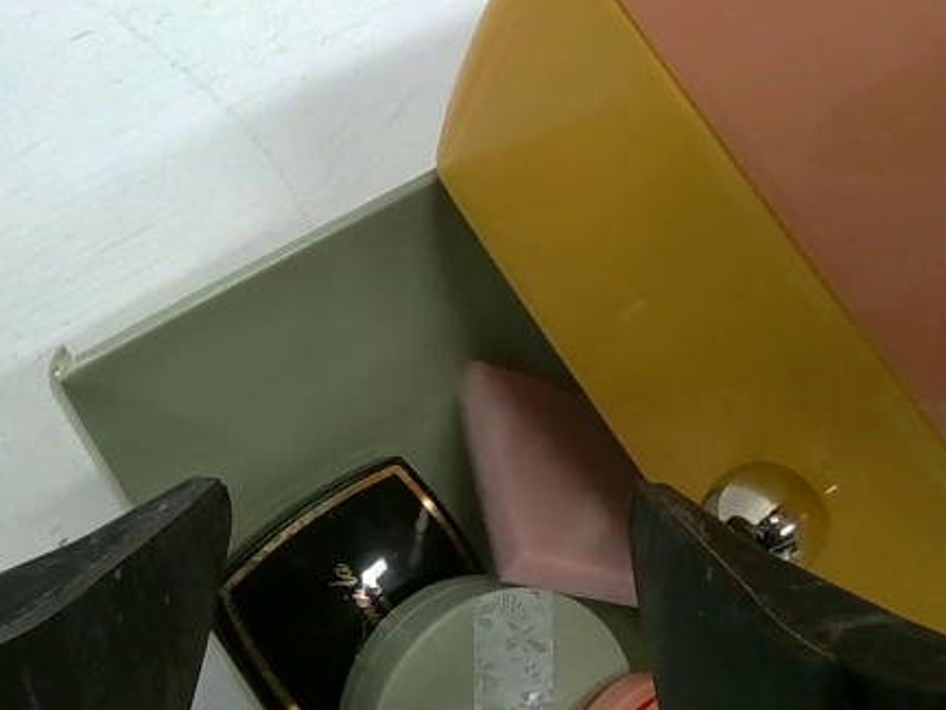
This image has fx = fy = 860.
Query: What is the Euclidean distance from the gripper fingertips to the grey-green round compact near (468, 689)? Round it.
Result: 8 cm
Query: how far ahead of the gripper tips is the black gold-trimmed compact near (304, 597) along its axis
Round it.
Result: 2 cm
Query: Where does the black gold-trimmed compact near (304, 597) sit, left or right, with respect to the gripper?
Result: Left
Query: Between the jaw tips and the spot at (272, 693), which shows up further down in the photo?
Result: The spot at (272, 693)
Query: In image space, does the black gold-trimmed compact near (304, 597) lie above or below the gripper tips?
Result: Below
